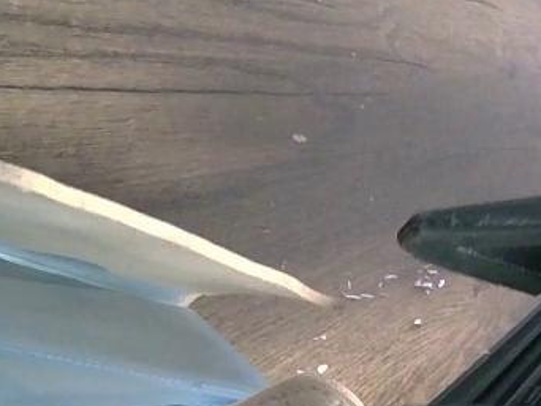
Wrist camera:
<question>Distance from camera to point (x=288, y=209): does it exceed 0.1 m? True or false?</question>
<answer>True</answer>
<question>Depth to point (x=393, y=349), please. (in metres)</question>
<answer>0.318 m</answer>
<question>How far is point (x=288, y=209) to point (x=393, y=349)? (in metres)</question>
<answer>0.104 m</answer>
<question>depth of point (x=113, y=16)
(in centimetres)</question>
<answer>22.0 cm</answer>
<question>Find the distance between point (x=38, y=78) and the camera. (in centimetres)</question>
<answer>19.5 cm</answer>
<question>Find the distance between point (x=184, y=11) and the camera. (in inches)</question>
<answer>9.6 in</answer>
